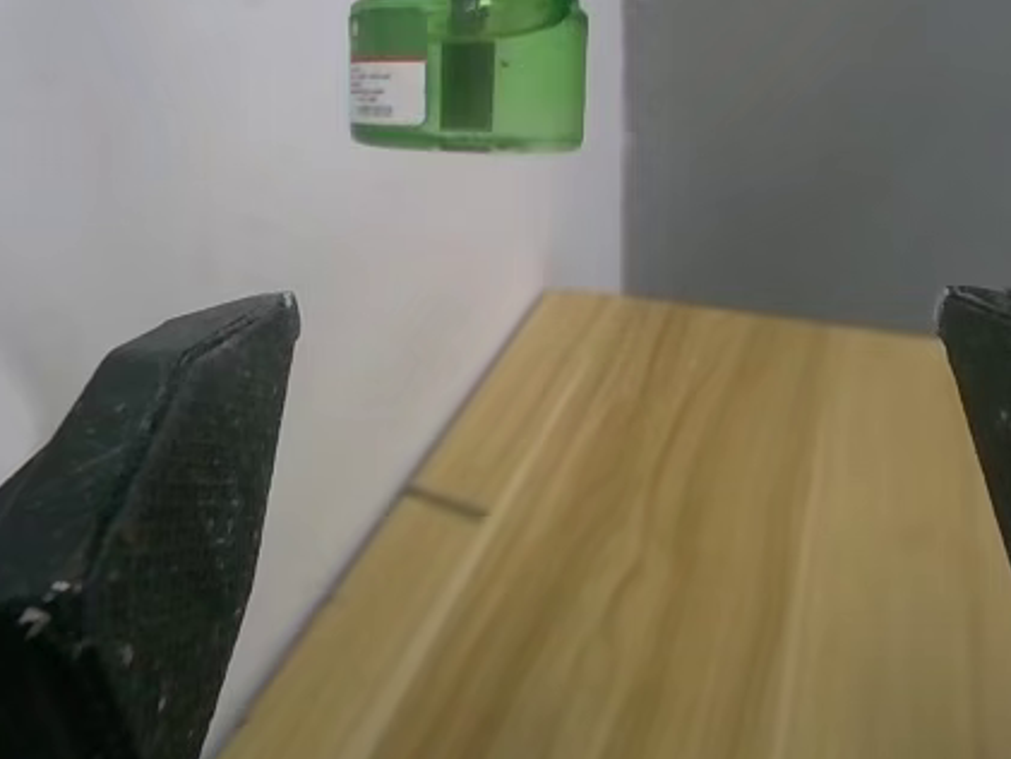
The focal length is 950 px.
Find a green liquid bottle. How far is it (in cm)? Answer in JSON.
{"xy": [467, 46], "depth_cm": 14.0}
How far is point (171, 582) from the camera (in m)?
0.07
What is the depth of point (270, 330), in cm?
9.5
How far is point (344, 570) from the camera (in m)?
0.42
